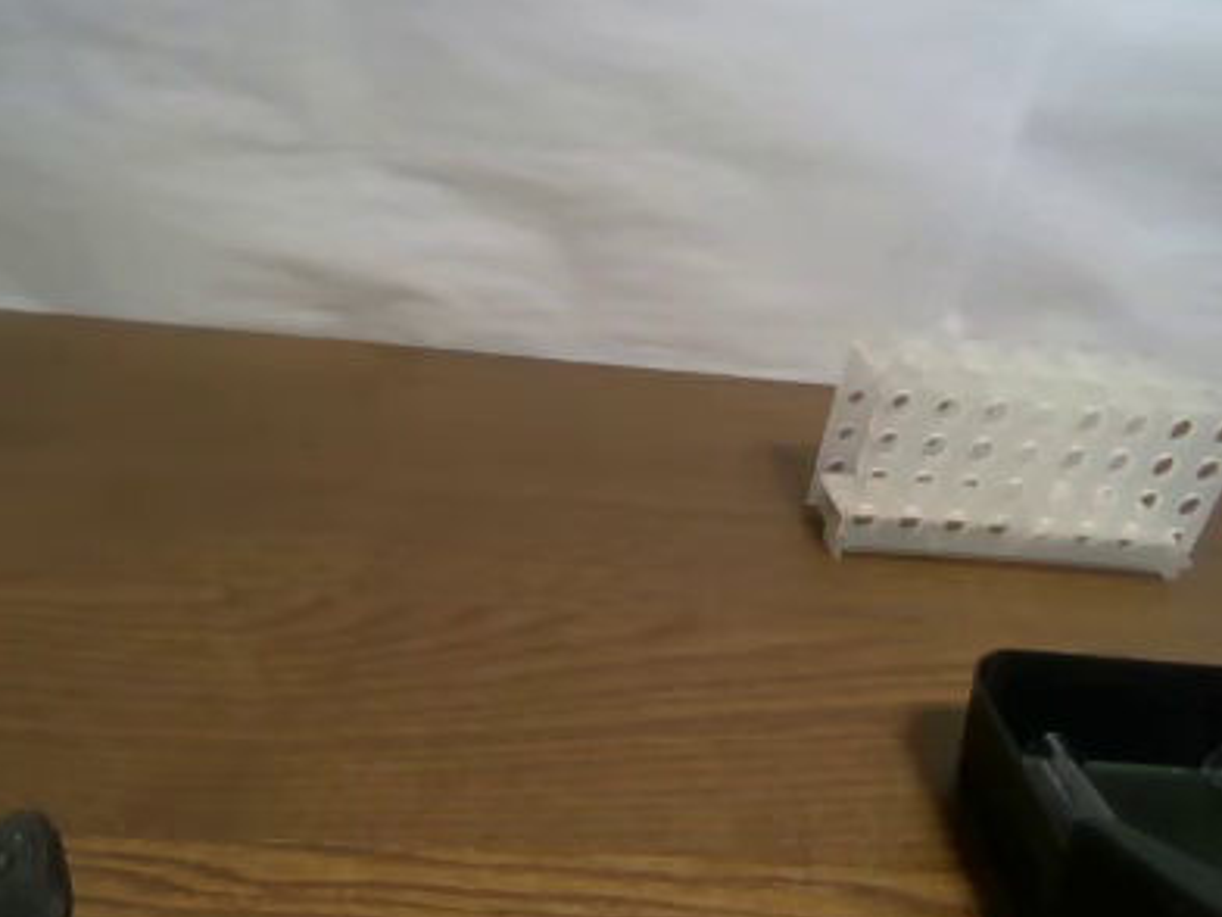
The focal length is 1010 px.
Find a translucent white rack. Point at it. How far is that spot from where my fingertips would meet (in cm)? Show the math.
Where the fingertips would meet: pixel (556, 878), depth ≈ 9.7 cm
Translucent white rack: pixel (1005, 453), depth ≈ 45.7 cm
Forward = object depth − fingertip depth = 45.7 − 9.7 = 36.0 cm
Right of the fingertips ≈ 20.4 cm
Down from the fingertips ≈ -5.9 cm
Straight-line distance = √(forward² + right² + down²) = √(36.0² + 20.4² + (-5.9)²) = 41.8 cm
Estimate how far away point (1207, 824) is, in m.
0.346
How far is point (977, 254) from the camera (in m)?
0.607
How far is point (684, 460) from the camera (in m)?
0.535
